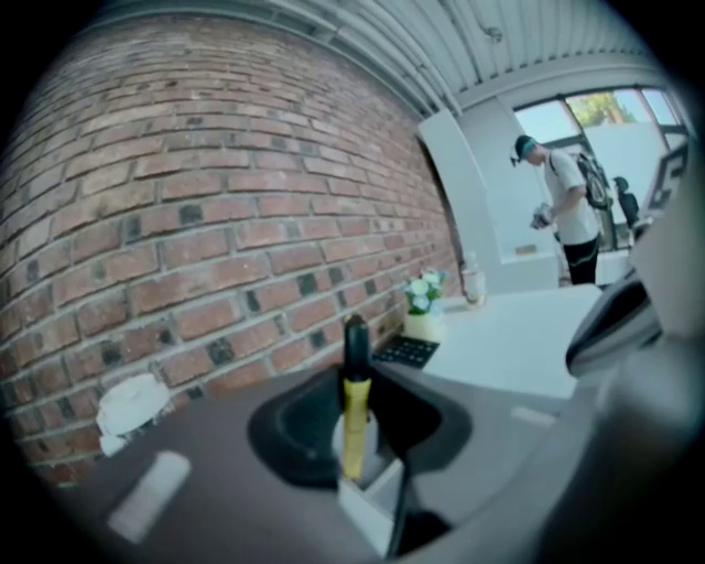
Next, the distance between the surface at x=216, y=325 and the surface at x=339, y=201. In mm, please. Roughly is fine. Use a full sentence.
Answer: The segment joining the surface at x=216, y=325 and the surface at x=339, y=201 has a length of 391 millimetres.
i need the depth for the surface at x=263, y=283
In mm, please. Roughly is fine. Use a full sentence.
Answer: As far as I can tell, the surface at x=263, y=283 is 275 millimetres from the camera.
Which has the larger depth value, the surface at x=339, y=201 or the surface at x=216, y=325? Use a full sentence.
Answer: Between the surface at x=216, y=325 and the surface at x=339, y=201, the one that lies farther from the camera is the surface at x=339, y=201.
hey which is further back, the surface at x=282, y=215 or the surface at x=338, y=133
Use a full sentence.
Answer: Comparing the surface at x=282, y=215 with the surface at x=338, y=133, the object at greater depth is the surface at x=338, y=133.
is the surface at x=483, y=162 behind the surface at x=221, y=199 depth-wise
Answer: yes
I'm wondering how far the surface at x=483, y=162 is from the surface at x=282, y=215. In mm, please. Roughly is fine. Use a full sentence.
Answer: The straight-line distance between the surface at x=282, y=215 and the surface at x=483, y=162 is 2430 millimetres.
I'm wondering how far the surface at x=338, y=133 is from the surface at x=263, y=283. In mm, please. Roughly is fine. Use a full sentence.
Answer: The real-world distance between the surface at x=263, y=283 and the surface at x=338, y=133 is approximately 537 millimetres.
